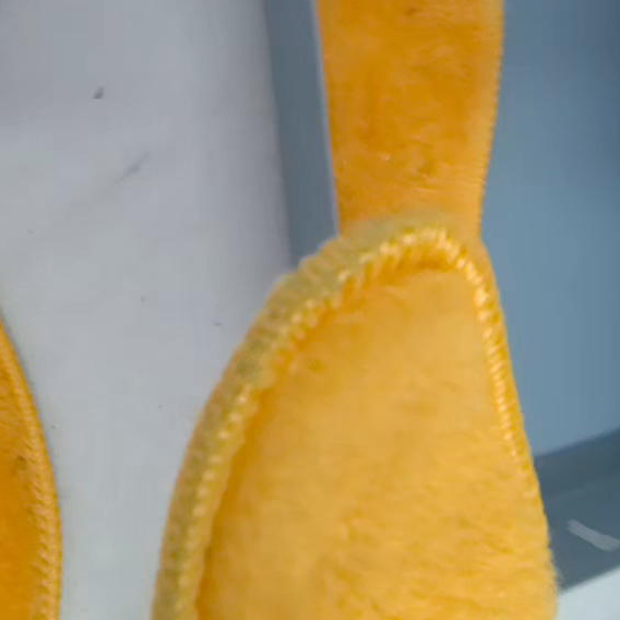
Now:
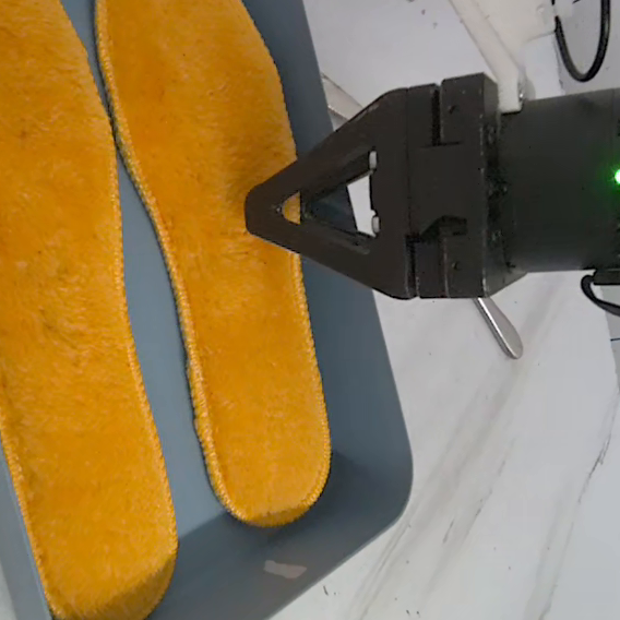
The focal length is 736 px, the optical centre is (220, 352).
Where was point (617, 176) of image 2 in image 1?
moved
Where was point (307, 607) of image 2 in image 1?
[608, 574]
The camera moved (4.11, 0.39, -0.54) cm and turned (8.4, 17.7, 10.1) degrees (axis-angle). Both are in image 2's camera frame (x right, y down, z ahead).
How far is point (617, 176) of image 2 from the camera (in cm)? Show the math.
Same point in image 1: it moved, so can't triangulate
Estimated depth ~ 19.9 cm
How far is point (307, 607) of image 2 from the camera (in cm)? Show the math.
Same point in image 1: (608, 574)
Lens distortion: small, but non-square pixels can throw off triangulation
Estimated depth ~ 34.4 cm
